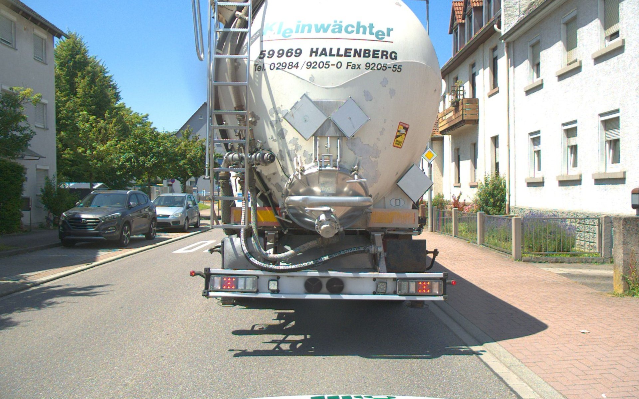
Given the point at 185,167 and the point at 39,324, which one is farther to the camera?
the point at 185,167

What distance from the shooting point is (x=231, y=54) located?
5321mm

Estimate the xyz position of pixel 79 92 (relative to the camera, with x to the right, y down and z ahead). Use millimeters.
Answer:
(-18838, -7553, 41205)

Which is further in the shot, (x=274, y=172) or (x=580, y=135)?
(x=580, y=135)

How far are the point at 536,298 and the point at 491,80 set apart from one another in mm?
16000

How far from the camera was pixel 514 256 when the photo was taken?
1179 cm

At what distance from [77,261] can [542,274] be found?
1038 cm

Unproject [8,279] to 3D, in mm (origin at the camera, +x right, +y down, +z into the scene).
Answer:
(-5985, 1492, 10154)

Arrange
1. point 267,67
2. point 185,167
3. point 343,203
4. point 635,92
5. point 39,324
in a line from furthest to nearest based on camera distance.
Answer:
point 185,167, point 635,92, point 39,324, point 267,67, point 343,203

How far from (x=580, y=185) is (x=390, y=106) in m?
11.5

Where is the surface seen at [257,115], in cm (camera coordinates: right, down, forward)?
(-67, -77, 535)

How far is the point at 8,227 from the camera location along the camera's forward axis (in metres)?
18.2

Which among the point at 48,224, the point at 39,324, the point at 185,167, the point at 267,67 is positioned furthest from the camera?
the point at 185,167

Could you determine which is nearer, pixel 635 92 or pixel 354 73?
pixel 354 73

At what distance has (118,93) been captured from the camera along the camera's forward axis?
48.7 metres

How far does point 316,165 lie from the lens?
511 cm

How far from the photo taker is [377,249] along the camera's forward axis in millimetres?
5339

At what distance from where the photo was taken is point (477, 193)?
20616 mm

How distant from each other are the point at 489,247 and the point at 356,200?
9.66 meters

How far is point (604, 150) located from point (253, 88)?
37.7ft

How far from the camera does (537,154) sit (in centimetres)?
1811

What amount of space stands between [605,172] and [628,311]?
307 inches

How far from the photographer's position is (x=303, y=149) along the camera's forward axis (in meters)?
5.22
